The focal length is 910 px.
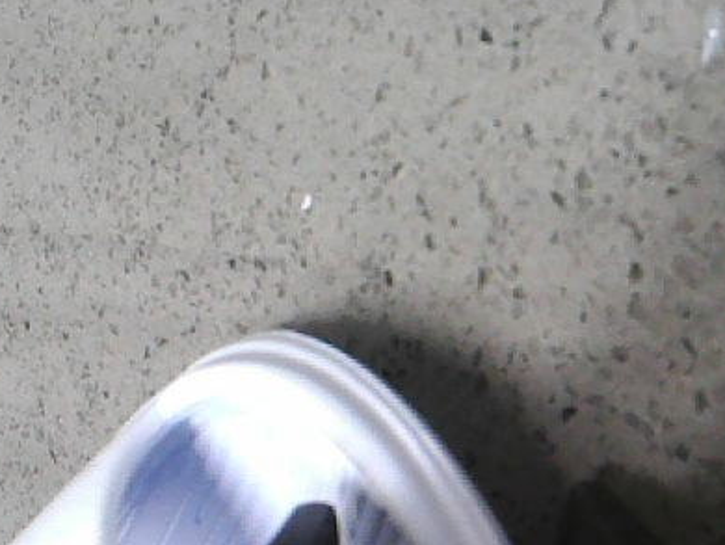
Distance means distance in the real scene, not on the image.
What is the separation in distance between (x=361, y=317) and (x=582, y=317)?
0.04 metres

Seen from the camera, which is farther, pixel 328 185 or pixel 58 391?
pixel 58 391

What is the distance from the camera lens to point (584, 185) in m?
0.13

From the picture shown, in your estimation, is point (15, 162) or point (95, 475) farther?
point (15, 162)

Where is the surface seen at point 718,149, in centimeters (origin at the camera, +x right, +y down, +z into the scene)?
(4.7, -1.6, 11.6)

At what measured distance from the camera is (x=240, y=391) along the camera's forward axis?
0.14 m

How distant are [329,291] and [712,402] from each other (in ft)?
0.24

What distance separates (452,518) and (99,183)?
14.0 cm

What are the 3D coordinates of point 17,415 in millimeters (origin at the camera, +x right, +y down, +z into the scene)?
(-86, 36, 238)

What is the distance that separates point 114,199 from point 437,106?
0.309 feet

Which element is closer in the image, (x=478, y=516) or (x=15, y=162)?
(x=478, y=516)

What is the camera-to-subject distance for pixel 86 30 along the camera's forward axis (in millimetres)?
227

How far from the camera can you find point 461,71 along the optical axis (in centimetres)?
14.7

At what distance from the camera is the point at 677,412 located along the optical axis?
117 mm

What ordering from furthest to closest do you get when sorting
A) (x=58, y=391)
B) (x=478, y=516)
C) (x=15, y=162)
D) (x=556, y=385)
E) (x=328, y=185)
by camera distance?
1. (x=15, y=162)
2. (x=58, y=391)
3. (x=328, y=185)
4. (x=556, y=385)
5. (x=478, y=516)

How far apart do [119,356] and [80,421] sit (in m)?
0.02

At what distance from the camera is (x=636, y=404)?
12.1 cm

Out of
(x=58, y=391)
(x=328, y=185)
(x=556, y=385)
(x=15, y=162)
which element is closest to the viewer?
(x=556, y=385)

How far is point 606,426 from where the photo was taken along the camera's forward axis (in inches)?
4.90

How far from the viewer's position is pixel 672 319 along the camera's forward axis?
11.9cm

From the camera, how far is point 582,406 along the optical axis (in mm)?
127

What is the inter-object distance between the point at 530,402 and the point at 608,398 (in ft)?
0.04

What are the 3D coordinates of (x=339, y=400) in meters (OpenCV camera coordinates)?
(-0.003, 0.017, 0.123)
